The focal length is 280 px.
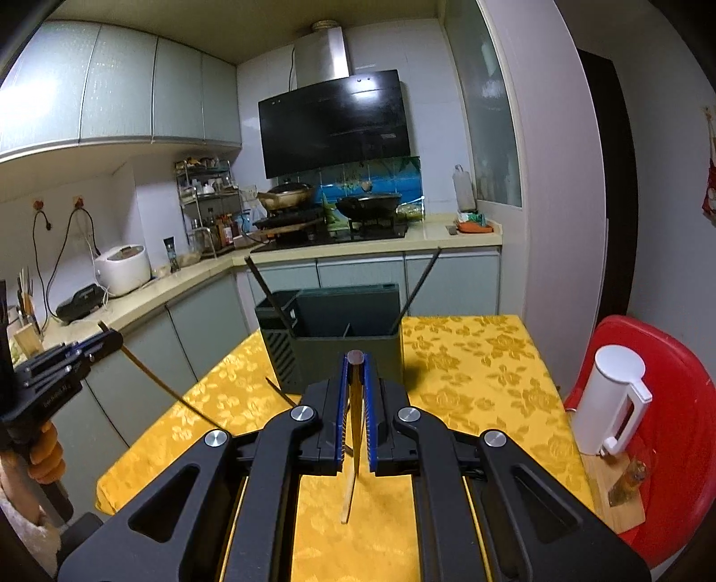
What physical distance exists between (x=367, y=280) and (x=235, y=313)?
667mm

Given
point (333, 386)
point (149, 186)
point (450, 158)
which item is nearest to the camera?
point (333, 386)

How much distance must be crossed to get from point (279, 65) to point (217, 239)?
1.226 metres

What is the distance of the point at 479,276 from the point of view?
1001mm

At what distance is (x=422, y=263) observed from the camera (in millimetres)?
1037

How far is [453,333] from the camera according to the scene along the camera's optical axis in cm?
55.3

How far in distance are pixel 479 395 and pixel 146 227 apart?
1502mm

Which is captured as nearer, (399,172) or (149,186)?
(149,186)

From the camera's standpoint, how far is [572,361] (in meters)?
0.752

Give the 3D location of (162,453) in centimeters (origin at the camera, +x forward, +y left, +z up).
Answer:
(29.8, 30.2, -25.0)

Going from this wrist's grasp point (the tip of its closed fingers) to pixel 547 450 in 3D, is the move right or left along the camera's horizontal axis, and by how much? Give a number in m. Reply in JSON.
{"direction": "right", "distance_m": 0.239}

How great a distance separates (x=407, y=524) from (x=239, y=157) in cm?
197.7

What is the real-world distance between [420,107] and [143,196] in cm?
156.0

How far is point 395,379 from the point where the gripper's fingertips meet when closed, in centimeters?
27.8

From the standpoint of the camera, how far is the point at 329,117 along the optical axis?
1.270 metres

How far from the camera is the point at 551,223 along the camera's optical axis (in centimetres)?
62.8

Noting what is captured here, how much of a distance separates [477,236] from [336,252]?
1.833 ft

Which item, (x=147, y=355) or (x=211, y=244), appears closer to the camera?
(x=147, y=355)

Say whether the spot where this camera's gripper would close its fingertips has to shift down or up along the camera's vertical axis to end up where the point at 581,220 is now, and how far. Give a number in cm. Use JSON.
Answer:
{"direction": "up", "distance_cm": 25.8}

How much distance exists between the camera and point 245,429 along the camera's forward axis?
0.363m

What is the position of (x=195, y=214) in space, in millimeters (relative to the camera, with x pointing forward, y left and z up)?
(1351, 918, 457)

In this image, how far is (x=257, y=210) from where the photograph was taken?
1596 mm

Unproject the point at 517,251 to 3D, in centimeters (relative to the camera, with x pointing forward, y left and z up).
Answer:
(76.5, -51.9, 13.6)

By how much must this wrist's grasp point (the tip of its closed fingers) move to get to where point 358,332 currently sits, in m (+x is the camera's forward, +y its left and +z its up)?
(0.286, -0.003, -0.022)

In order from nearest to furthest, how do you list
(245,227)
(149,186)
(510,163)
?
(510,163) < (149,186) < (245,227)

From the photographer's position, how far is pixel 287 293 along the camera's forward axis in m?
0.452
